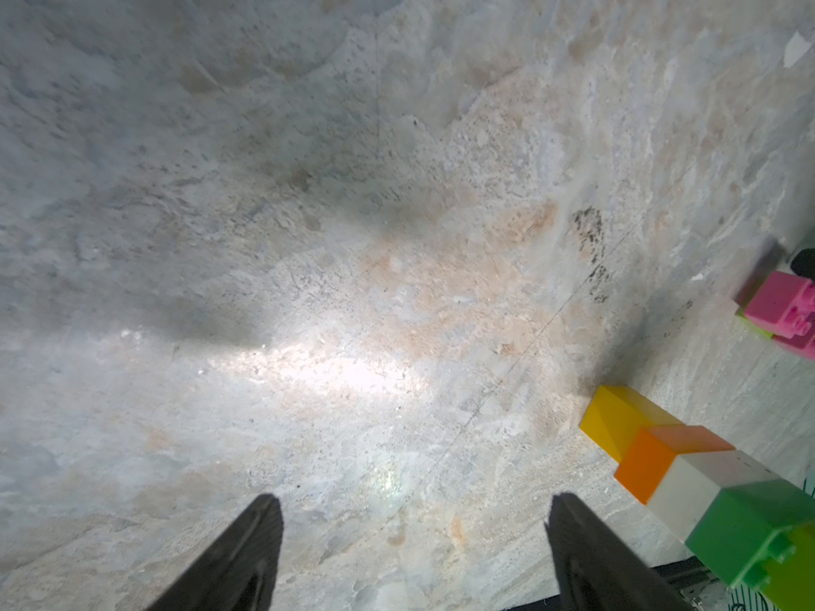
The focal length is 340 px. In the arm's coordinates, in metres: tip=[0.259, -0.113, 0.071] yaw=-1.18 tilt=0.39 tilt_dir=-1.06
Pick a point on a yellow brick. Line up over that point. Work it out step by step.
Yellow brick: at (620, 412)
Where the gripper would land: (359, 376)
Offset right in the image ≈ 0.149 m
Offset up in the image ≈ -0.051 m
Image right, in the arm's axes = (cos(yaw), sin(yaw)) = (cos(-1.18), sin(-1.18)) = (0.381, -0.925)
Image up, in the arm's axes = (-sin(yaw), cos(yaw)) = (0.925, 0.381)
Move = offset right × image right + offset up × image up = 0.149 × (0.381, -0.925) + (-0.051) × (0.925, 0.381) = (0.010, -0.157) m
Target = tip + move = (0.259, -0.113) + (0.010, -0.157) = (0.269, -0.270) m
Distance to move = √(0.010² + (-0.157)²) = 0.157 m
Lined up to begin with (within 0.02 m)? 0.157 ≥ 0.02, so no
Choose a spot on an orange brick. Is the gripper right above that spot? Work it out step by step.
Orange brick: at (660, 444)
Where the gripper would land: (359, 376)
Offset right in the image ≈ 0.138 m
Offset up in the image ≈ -0.043 m
Image right, in the arm's axes = (cos(yaw), sin(yaw)) = (cos(-1.18), sin(-1.18)) = (0.381, -0.925)
Image up, in the arm's axes = (-sin(yaw), cos(yaw)) = (0.925, 0.381)
Move = offset right × image right + offset up × image up = 0.138 × (0.381, -0.925) + (-0.043) × (0.925, 0.381) = (0.013, -0.144) m
Target = tip + move = (0.259, -0.113) + (0.013, -0.144) = (0.272, -0.257) m
Distance to move = √(0.013² + (-0.144)²) = 0.145 m
Lined up (within 0.02 m)? 0.145 ≥ 0.02, so no
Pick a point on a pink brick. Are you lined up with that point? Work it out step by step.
Pink brick: at (779, 308)
Where the gripper would land: (359, 376)
Offset right in the image ≈ 0.267 m
Offset up in the image ≈ -0.004 m
Image right, in the arm's axes = (cos(yaw), sin(yaw)) = (cos(-1.18), sin(-1.18)) = (0.381, -0.925)
Image up, in the arm's axes = (-sin(yaw), cos(yaw)) = (0.925, 0.381)
Move = offset right × image right + offset up × image up = 0.267 × (0.381, -0.925) + (-0.004) × (0.925, 0.381) = (0.098, -0.248) m
Target = tip + move = (0.259, -0.113) + (0.098, -0.248) = (0.357, -0.361) m
Distance to move = √(0.098² + (-0.248)²) = 0.267 m
Lined up (within 0.02 m)? 0.267 ≥ 0.02, so no
